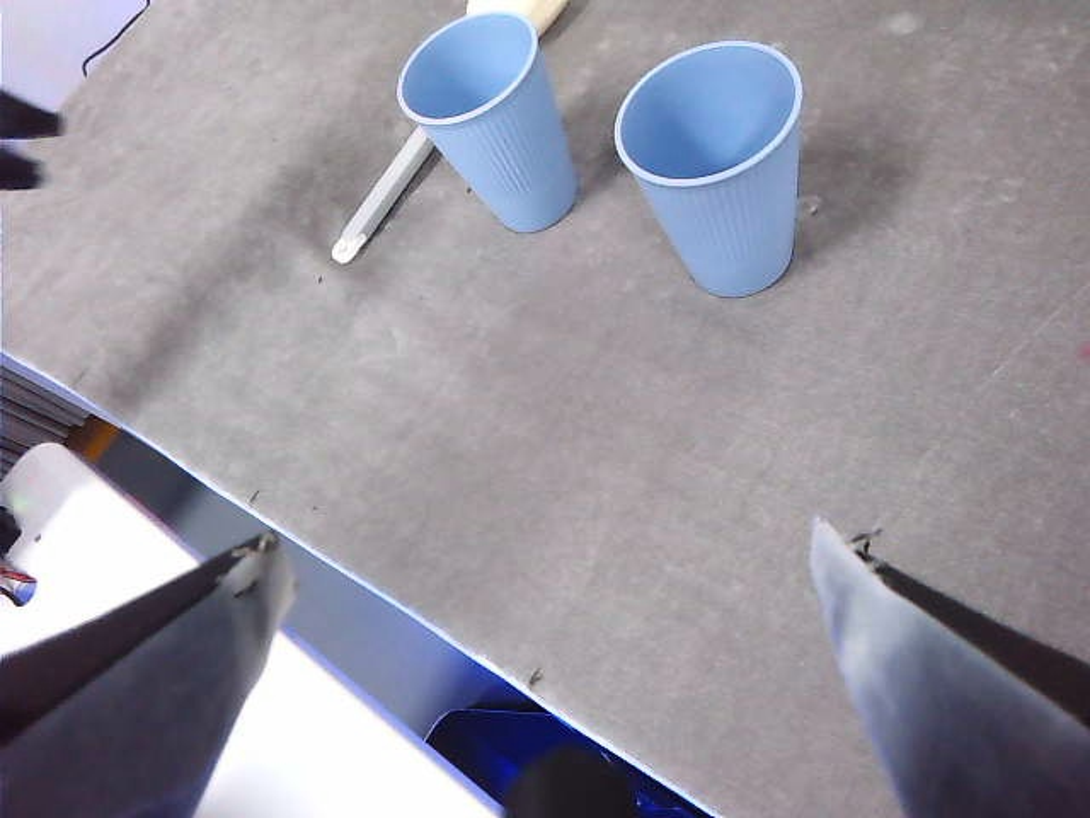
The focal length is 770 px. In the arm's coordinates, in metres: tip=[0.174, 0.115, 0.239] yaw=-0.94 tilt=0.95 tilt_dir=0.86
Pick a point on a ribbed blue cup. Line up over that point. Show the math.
Ribbed blue cup: pixel (705, 135)
Spot straight below the gripper: (721, 744)
Offset right in the picture ≈ 0.031 m (as if seen from straight overhead; perspective puts the point's pixel left of the landing spot)
Offset up in the picture ≈ 0.276 m
Picture right, in the arm's axes = (cos(yaw), sin(yaw)) = (cos(-0.94), sin(-0.94)) = (0.590, -0.808)
Picture up, in the arm's axes = (-sin(yaw), cos(yaw)) = (0.808, 0.590)
Move = offset right × picture right + offset up × picture up = 0.031 × (0.590, -0.808) + 0.276 × (0.808, 0.590) = (0.241, 0.138) m
Goal = tip + move = (0.174, 0.115) + (0.241, 0.138) = (0.415, 0.253) m
Distance to move = √(0.241² + 0.138²) = 0.278 m
Already lined up (within 0.02 m)? 0.278 ≥ 0.02, so no
